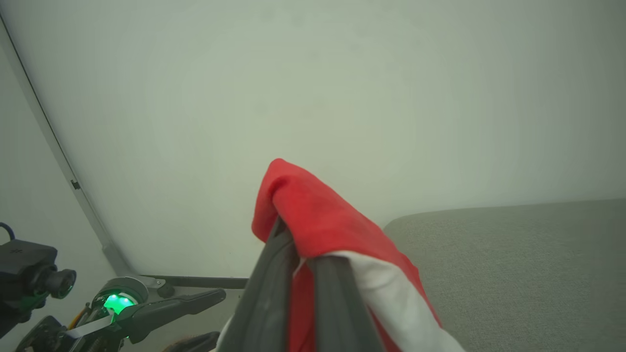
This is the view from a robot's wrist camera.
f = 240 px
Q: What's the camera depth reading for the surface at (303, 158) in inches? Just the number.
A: 25.5
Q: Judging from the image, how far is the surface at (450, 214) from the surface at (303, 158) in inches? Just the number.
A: 15.4
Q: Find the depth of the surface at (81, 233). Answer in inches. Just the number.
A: 32.6
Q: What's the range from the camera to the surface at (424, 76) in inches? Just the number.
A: 19.6
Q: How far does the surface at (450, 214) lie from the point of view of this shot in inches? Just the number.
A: 22.7
